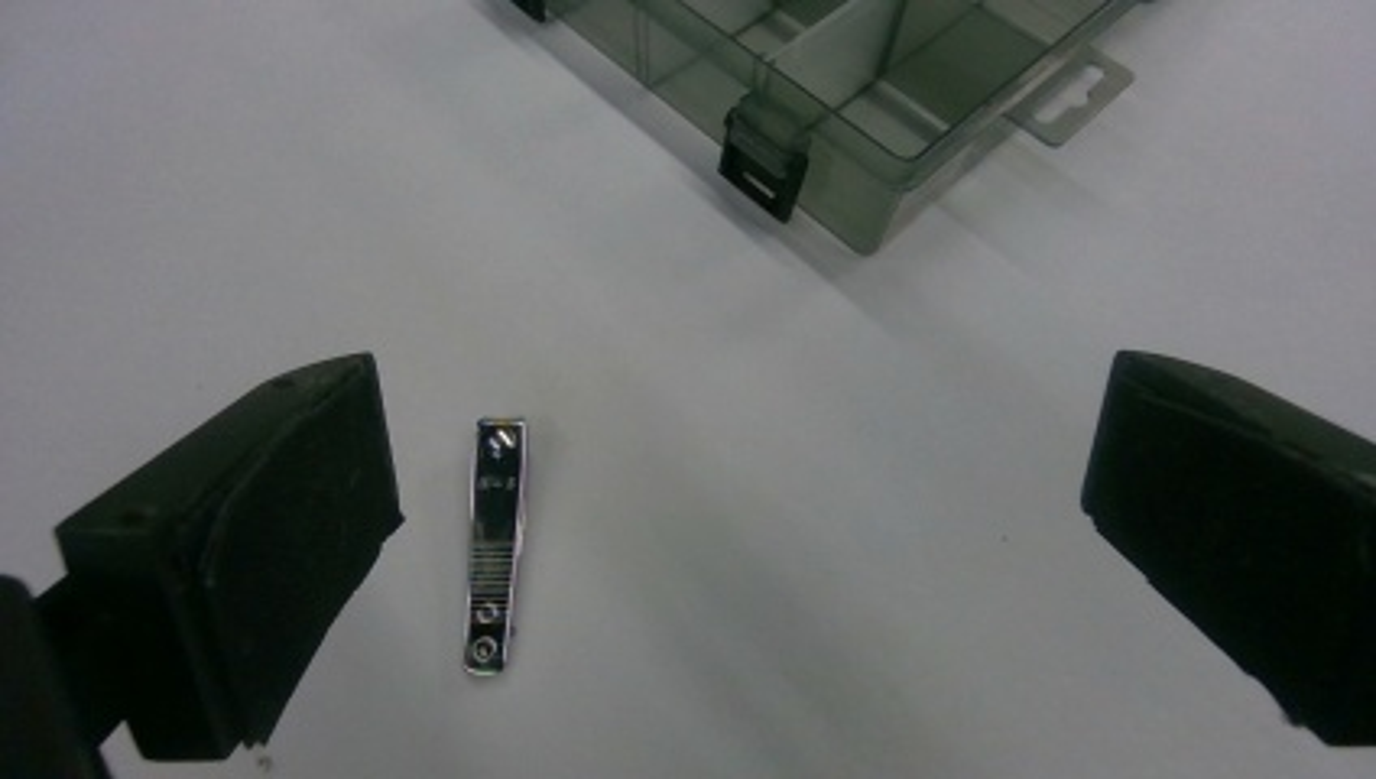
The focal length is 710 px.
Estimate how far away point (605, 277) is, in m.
0.20
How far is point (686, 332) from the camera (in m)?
0.19
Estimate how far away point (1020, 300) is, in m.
0.20
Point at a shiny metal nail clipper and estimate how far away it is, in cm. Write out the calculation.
Pixel: (498, 459)
Endpoints: (489, 674), (502, 421)
Apparent size = √((502 - 489)² + (674 - 421)²) = 253 px
True size ≈ 5.7 cm
Distance = focal length × true size / apparent size = 710 × 5.7 / 253 = 16.0 cm
